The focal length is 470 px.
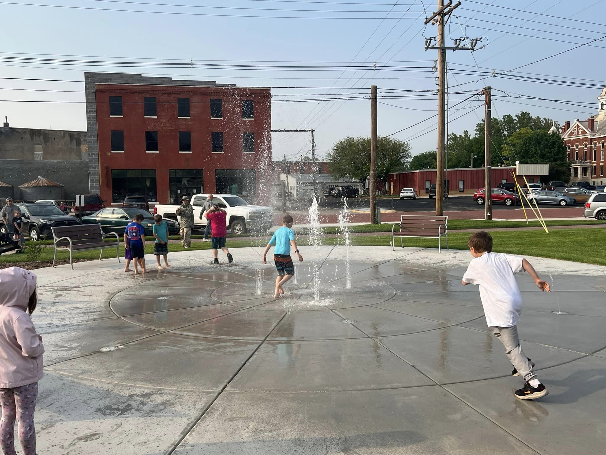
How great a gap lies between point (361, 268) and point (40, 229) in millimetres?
16393

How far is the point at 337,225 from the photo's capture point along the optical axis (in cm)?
2567

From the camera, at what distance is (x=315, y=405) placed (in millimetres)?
4188

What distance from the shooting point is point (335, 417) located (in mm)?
3953

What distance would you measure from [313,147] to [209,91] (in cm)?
2036

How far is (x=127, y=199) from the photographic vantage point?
3353cm

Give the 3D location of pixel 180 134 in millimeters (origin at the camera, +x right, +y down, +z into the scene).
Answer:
(-11657, -8851, 44469)

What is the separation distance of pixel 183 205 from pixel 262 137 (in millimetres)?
29016

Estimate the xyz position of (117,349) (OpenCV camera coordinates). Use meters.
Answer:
(-2.28, 1.51, 5.78)

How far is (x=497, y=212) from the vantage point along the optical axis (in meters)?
38.1

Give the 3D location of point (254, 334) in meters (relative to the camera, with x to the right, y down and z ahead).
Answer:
(-0.65, 1.44, 6.31)

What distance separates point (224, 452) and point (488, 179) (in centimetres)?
2771

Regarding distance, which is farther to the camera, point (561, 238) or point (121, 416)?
point (561, 238)

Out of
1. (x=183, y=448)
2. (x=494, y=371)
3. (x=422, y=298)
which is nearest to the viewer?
(x=183, y=448)

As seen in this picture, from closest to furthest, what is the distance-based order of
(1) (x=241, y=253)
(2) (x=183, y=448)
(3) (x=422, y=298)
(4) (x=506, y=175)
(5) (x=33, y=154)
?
(2) (x=183, y=448) < (3) (x=422, y=298) < (1) (x=241, y=253) < (5) (x=33, y=154) < (4) (x=506, y=175)

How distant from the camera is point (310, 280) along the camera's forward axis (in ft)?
33.2

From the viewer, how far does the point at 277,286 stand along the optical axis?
833cm

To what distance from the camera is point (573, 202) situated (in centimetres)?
4459

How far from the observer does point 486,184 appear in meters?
28.5

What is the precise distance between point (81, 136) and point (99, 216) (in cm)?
4422

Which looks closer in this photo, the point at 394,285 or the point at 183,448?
the point at 183,448

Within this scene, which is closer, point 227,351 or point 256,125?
point 227,351

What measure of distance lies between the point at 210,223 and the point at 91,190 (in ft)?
97.4
